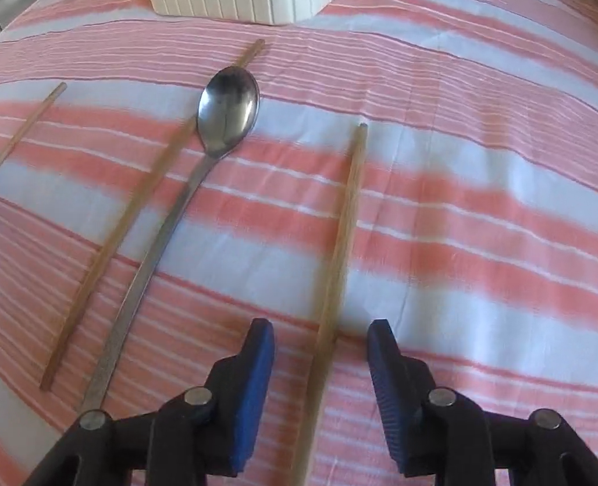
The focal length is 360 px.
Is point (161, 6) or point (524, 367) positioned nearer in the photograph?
point (524, 367)

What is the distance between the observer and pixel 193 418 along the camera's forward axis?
0.070 meters

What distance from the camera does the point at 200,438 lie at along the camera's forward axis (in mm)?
68

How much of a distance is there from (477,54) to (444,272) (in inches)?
6.54

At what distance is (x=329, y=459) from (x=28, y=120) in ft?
0.936

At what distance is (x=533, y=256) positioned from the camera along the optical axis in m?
0.131

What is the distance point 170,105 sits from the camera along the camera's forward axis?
0.186 metres

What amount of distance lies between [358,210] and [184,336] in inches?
3.38

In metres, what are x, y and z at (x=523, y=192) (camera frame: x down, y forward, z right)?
(-0.023, 0.145, 0.107)

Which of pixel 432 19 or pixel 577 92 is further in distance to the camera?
pixel 432 19

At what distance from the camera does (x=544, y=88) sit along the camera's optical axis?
0.591ft

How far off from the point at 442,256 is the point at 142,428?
0.120m

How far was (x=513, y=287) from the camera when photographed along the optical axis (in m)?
0.126

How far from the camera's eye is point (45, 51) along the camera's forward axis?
0.249 meters

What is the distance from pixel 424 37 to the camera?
0.204 metres

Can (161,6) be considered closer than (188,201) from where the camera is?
No

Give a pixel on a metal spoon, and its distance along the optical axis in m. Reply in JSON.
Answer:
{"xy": [220, 134], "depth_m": 0.161}

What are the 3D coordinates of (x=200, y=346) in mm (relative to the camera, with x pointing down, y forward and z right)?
(38, 124, -36)
